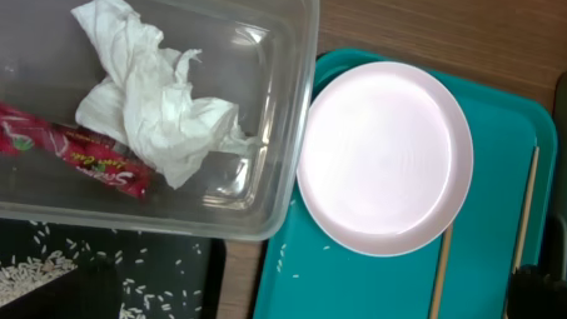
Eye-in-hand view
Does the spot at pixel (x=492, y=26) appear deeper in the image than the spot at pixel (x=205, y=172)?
Yes.
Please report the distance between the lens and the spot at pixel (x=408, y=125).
40.2 centimeters.
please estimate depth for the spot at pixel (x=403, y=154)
40.4 centimeters.
